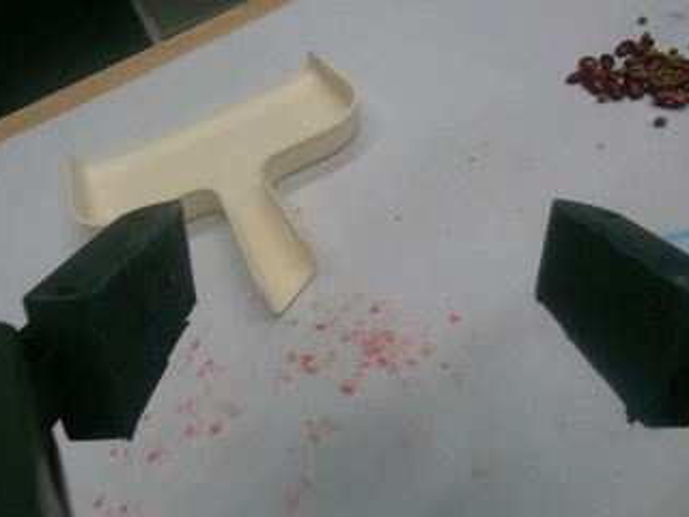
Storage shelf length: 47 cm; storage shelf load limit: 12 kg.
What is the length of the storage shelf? 47 cm
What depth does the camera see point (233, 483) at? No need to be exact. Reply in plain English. That's 16 centimeters.
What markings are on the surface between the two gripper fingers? Scattered red specks and smudges
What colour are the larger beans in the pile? The larger beans are dark red.
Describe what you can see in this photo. A plastic scoop with a wide pan and a short handle lies on a pale work surface, with two dark gripper fingers at the sides of the view. A small pile of beans sits toward the top right. Marks and a few loose specks are scattered over the surface.
